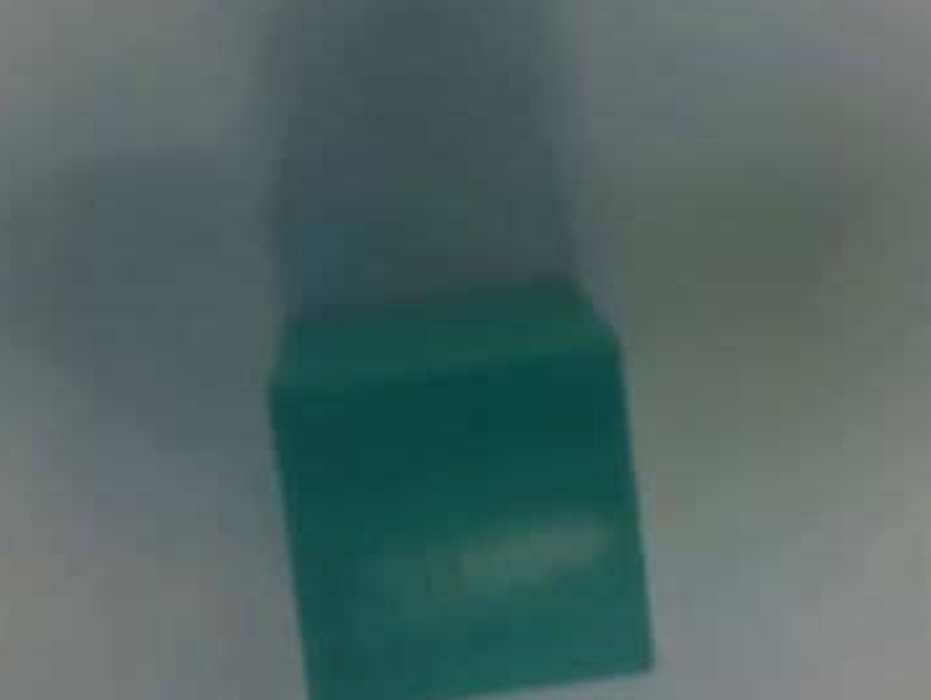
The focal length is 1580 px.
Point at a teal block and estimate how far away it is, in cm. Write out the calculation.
Position in the image: (448, 433)
Opposite edges: (287, 521), (630, 473)
Apparent size = √((630 - 287)² + (521 - 473)²) = 346 px
True size ≈ 4.1 cm
Depth = focal length · true size / apparent size = 1580 · 4.1 / 346 = 18.7 cm
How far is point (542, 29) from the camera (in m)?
0.223
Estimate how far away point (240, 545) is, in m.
0.233
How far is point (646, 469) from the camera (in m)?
0.234
